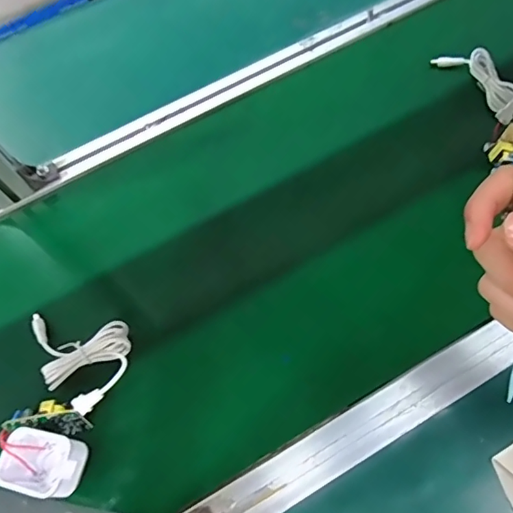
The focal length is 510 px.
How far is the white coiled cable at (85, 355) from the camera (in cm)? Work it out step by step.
Opposite edges: (35, 313), (85, 416)
True size ~ 10.4 cm
Size in pixels = sqrt((85 - 35)**2 + (416 - 313)**2) = 114 px
Depth = focal length * true size / size in pixels = 510 * 10.4 / 114 = 46.5 cm
